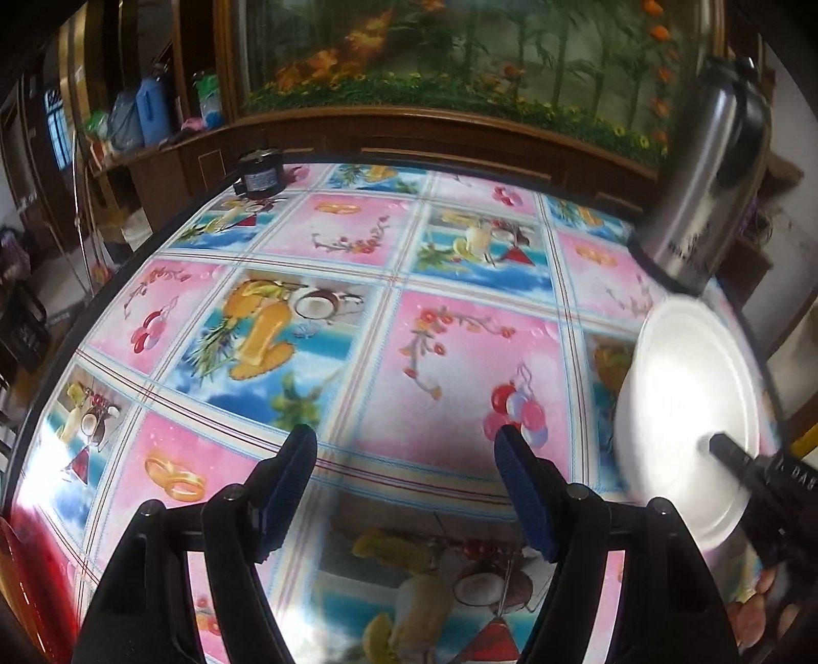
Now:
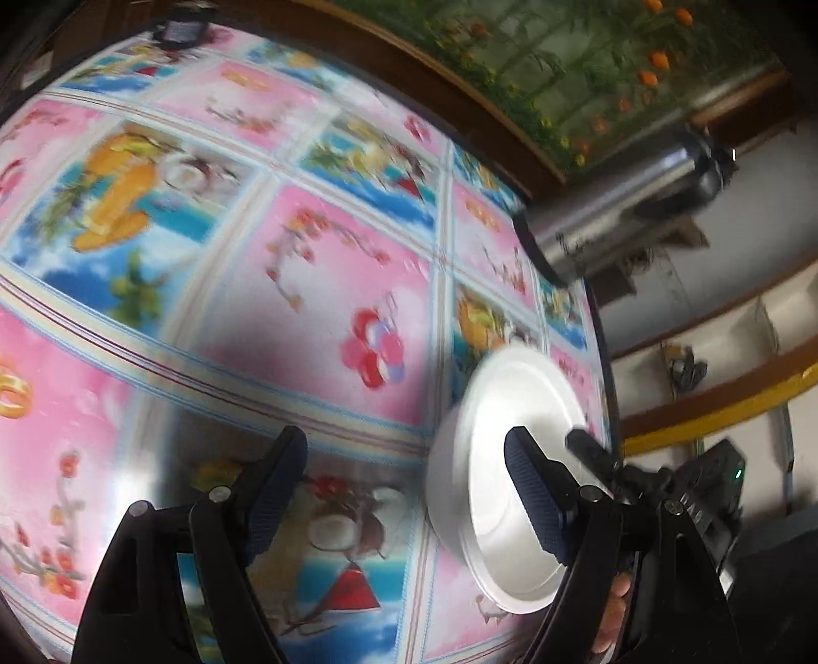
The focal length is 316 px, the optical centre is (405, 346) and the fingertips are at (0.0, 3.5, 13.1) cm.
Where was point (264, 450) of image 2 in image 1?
[417, 520]
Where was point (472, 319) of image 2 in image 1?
[610, 365]
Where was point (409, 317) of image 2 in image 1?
[545, 381]
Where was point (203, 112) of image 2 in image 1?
[311, 247]
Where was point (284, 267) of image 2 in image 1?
[420, 364]
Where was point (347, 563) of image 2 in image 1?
[493, 617]
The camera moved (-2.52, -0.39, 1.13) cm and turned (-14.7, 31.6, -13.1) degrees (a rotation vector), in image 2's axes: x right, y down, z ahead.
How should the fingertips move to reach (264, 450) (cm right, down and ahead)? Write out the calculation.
Same point in image 1: (417, 520)
Lens distortion: too large to triangulate
Depth: about 11.7 cm
Right of the camera: about -5.9 cm
Down from the camera: about 4.3 cm
From the fingertips = (right, down, depth) - fingertips = (-5.9, 4.3, 11.7) - (0.0, 3.5, 13.1) = (-5.9, 0.8, -1.4) cm
Between the fingers? no
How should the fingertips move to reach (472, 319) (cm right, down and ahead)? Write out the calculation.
Same point in image 1: (610, 365)
Lens distortion: too large to triangulate
Depth: about 23.7 cm
Right of the camera = (x - centre x) * depth / focal length = (472 - 405) * 23.7 / 316 = 5.0 cm
Down from the camera = (y - centre y) * depth / focal length = (319 - 346) * 23.7 / 316 = -2.0 cm
From the fingertips = (right, down, depth) - fingertips = (5.0, -2.0, 23.7) - (0.0, 3.5, 13.1) = (5.0, -5.5, 10.6) cm
Between the fingers? no
